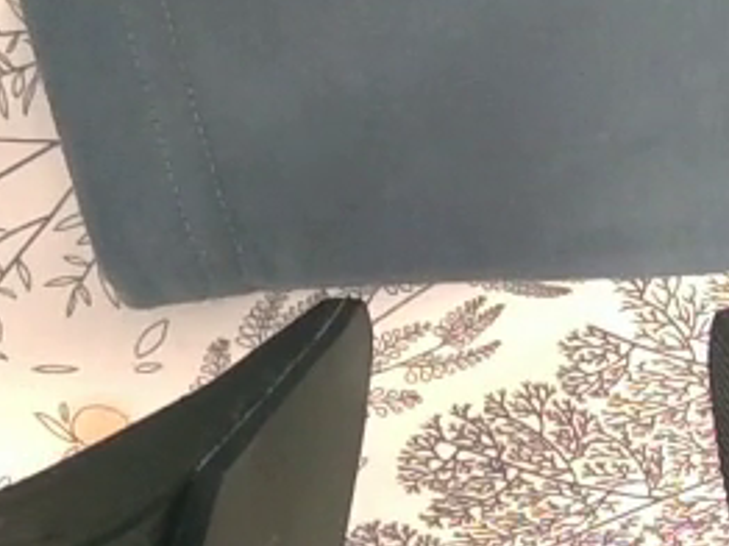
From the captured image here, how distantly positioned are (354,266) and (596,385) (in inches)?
1.99

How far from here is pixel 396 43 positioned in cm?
16.9

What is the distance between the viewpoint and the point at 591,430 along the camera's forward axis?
0.671 ft

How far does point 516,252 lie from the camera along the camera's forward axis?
186mm

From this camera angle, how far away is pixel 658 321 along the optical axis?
7.55 inches

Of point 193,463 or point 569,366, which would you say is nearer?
point 193,463

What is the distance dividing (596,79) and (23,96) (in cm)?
8.9

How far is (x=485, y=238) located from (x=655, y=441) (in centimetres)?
5.5

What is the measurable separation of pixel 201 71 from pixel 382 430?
0.074 meters

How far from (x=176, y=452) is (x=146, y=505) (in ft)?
0.039

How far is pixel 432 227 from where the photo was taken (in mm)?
184

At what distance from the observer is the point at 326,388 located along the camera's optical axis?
12.9 cm

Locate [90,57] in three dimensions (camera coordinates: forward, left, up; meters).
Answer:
(0.172, 0.041, 0.033)

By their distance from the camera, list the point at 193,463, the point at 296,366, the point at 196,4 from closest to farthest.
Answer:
the point at 193,463 < the point at 296,366 < the point at 196,4

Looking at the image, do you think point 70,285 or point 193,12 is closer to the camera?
point 193,12

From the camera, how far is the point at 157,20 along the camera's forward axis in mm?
169

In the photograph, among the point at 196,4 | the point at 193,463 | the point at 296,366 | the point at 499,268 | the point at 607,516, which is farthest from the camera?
the point at 607,516

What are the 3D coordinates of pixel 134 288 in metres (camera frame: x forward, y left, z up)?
(0.193, 0.038, -0.002)

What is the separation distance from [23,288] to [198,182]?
3.6 cm

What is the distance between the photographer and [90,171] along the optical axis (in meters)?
0.182

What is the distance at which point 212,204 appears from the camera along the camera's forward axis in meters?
0.184

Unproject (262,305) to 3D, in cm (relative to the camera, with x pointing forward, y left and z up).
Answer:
(19.3, 1.7, -0.5)
